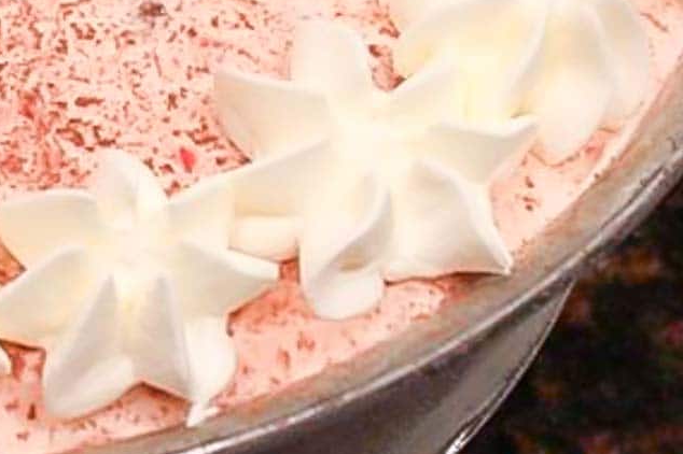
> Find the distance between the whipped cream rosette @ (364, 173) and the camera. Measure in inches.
13.7 in
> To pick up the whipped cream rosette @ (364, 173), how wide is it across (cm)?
4.0 cm
